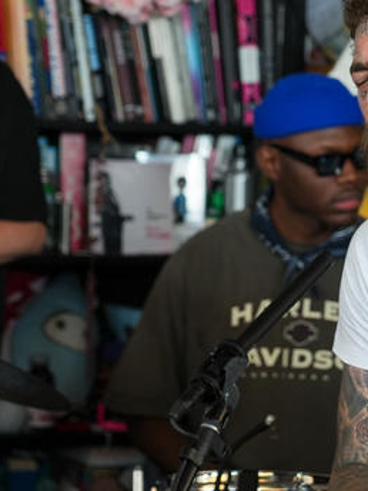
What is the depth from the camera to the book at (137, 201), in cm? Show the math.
Opposite edges: (131, 159), (131, 255)
Real size across the view: about 26.2 cm
Size in the image = 255 - 159 = 96 px
Focal length: about 1350 px
Depth = focal length * real size / size in the image = 1350 * 26.2 / 96 = 368.4 cm
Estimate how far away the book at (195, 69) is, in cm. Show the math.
Opposite edges: (188, 5), (201, 119)
Real size across the view: about 31.2 cm
Size in the image = sqrt((201 - 188)^2 + (119 - 5)^2) = 115 px
Depth = focal length * real size / size in the image = 1350 * 31.2 / 115 = 366.3 cm
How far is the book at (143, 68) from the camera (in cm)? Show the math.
Opposite edges: (136, 24), (151, 122)
Real size across the view: about 26.8 cm
Size in the image = sqrt((151 - 136)^2 + (122 - 24)^2) = 99 px
Depth = focal length * real size / size in the image = 1350 * 26.8 / 99 = 365.5 cm
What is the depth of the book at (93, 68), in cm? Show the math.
Opposite edges: (89, 12), (102, 110)
Real size across the view: about 26.5 cm
Size in the image = sqrt((102 - 89)^2 + (110 - 12)^2) = 99 px
Depth = focal length * real size / size in the image = 1350 * 26.5 / 99 = 361.4 cm
